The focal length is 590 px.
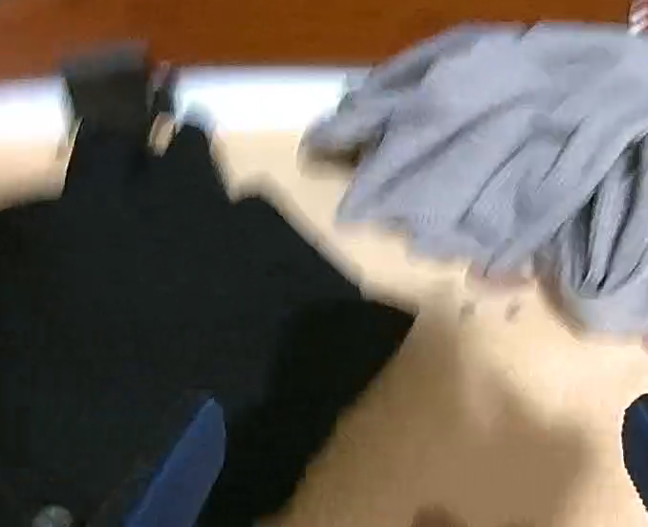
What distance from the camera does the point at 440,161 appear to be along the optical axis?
1.137ft

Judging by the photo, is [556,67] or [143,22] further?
[143,22]

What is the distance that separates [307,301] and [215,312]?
5.2cm

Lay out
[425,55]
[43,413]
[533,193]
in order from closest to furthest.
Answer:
[43,413], [533,193], [425,55]

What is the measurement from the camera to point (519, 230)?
1.091 ft

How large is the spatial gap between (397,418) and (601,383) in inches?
4.08

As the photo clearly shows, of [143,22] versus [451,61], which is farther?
[143,22]

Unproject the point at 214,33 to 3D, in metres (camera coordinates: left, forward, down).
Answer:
(0.107, 0.511, -0.209)

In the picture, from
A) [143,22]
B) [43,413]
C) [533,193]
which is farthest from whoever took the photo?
[143,22]

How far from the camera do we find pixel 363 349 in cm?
29.9

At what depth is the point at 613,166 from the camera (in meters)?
0.288

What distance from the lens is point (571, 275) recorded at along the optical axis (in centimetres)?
29.2

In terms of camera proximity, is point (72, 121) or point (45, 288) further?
point (72, 121)

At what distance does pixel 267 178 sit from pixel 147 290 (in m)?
0.158

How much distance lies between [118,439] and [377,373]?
0.130m

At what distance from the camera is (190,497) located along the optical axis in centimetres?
9.7

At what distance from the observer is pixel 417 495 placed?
0.230m

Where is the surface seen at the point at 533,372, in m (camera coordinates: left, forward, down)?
(-0.103, 0.278, 0.056)

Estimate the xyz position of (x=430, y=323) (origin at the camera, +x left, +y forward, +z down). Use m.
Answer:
(-0.057, 0.315, 0.033)

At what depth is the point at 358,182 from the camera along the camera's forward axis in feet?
1.258

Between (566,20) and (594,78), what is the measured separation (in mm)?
142

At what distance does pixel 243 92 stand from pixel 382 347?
0.337 metres

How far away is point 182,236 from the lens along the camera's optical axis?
0.383 m
